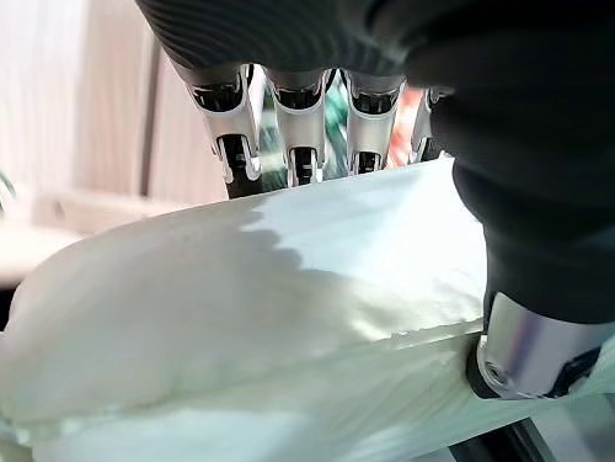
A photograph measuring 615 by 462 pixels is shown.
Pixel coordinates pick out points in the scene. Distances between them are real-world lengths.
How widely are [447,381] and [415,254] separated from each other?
34mm

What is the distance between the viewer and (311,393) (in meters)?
0.076

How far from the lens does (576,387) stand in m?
0.078

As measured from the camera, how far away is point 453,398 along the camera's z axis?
0.306 ft

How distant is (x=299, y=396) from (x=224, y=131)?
89 mm

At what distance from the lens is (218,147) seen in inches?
5.54

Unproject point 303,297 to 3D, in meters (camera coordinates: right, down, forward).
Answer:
(-0.001, 0.017, 0.099)

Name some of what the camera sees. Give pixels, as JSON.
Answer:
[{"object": "pale cabbage", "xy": [245, 364]}]

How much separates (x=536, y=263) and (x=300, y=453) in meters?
0.073

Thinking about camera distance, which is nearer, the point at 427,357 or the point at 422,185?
the point at 427,357

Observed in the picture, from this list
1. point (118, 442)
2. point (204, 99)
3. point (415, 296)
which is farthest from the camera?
point (204, 99)

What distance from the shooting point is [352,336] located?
0.276 feet

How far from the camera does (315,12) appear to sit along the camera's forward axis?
65 mm

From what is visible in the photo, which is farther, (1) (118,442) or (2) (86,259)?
(2) (86,259)

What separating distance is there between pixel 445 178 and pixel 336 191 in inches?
1.38

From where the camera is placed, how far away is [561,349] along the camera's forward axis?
6.8 centimetres

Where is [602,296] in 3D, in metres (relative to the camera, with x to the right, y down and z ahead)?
(0.047, 0.010, 0.058)

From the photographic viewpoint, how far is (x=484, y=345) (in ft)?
0.259
